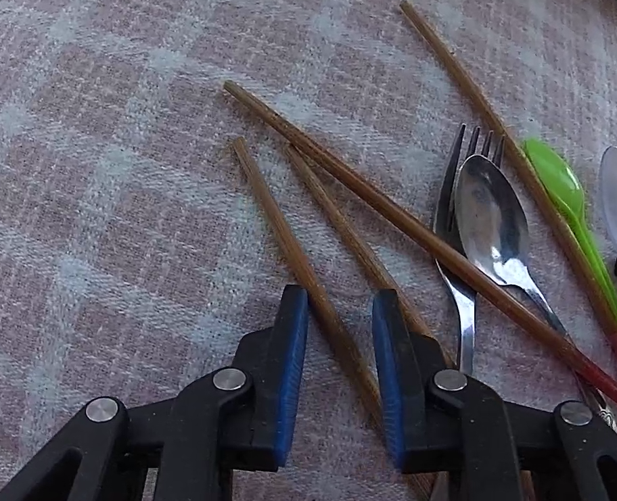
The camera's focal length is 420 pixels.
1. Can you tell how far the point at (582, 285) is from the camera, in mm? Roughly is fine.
152
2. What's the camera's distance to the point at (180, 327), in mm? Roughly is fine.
122
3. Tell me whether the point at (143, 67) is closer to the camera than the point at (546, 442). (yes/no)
No.
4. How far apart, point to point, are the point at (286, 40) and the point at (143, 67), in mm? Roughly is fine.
54
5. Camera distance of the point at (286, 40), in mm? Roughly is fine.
141
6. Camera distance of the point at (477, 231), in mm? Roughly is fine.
139
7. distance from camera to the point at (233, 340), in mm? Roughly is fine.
125
